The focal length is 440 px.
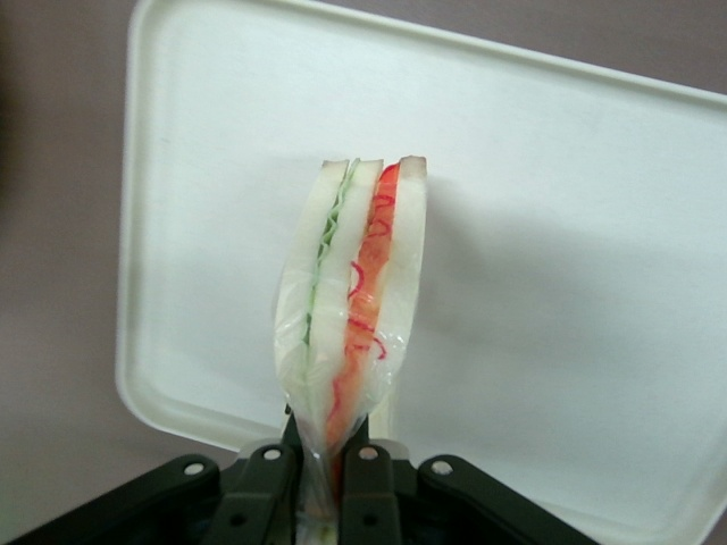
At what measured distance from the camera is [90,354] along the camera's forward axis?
0.976ft

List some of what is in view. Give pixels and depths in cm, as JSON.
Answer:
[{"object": "tray", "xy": [545, 228], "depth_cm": 23.0}, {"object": "sandwich", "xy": [354, 307], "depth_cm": 13.1}]

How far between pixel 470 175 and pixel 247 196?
123 millimetres

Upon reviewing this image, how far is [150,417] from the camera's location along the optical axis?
297mm

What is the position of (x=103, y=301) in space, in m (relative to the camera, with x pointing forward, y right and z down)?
(0.283, -0.170, 0.015)

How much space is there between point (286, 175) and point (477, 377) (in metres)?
0.16

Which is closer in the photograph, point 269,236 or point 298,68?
point 298,68

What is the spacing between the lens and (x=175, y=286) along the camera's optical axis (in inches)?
10.66

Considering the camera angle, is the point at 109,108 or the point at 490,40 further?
the point at 109,108

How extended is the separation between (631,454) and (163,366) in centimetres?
29.9

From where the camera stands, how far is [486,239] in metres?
0.23

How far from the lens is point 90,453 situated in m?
0.33

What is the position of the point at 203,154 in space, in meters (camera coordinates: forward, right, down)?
(0.243, -0.090, -0.068)

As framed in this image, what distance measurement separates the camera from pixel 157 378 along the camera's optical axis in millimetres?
295

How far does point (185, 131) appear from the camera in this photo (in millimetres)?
240

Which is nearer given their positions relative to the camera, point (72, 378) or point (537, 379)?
point (537, 379)

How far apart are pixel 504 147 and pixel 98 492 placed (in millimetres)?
378

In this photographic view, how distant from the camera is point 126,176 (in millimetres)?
252
